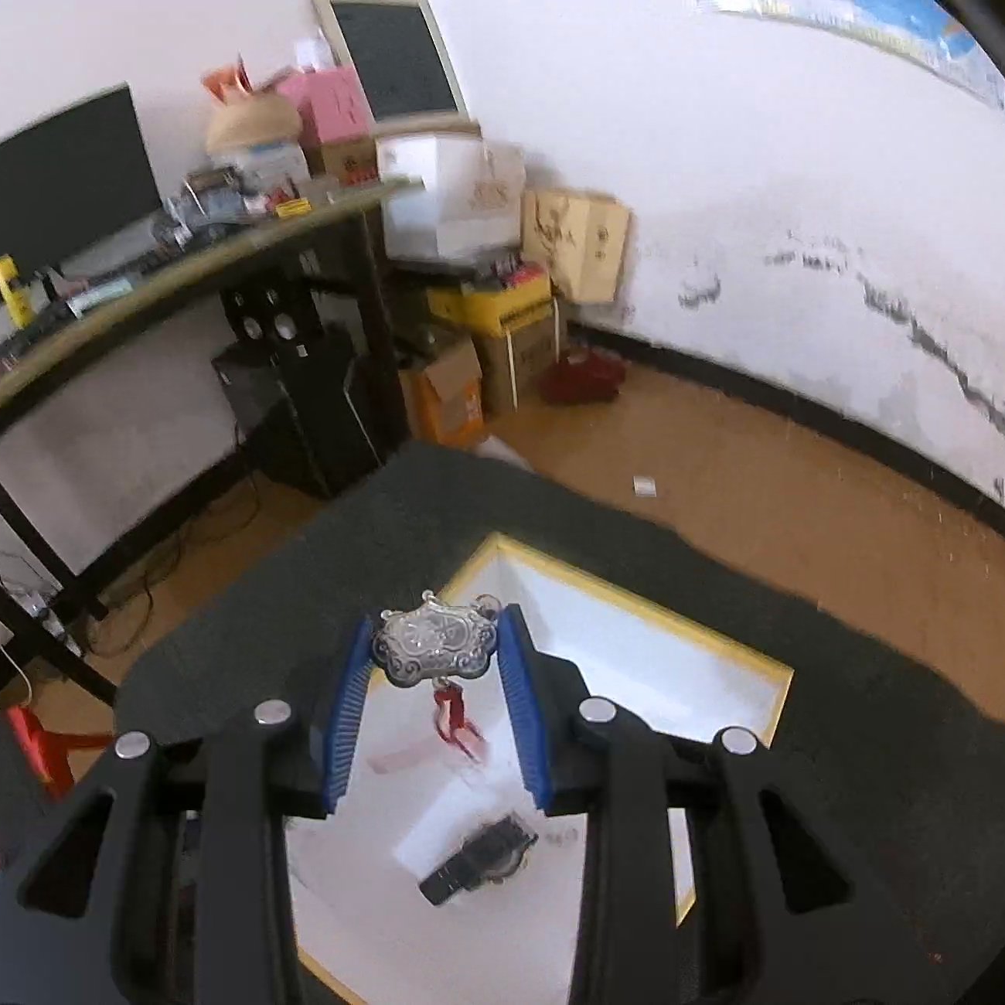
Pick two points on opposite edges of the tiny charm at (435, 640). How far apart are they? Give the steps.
True span ≈ 2.0 cm
Edge pixels: (432, 679), (439, 601)
Span in pixels = √((439 - 432)² + (679 - 601)²) = 78 px
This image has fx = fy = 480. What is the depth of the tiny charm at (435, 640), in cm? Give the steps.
Depth = focal length × true span / span in pixels = 480 × 2.0 / 78 = 12.3 cm
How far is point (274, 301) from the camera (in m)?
0.898
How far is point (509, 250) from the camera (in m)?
1.245
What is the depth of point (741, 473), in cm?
108.8
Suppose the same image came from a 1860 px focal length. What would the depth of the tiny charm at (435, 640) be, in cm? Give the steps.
Depth = focal length × true span / span in pixels = 1860 × 2.0 / 78 = 47.7 cm
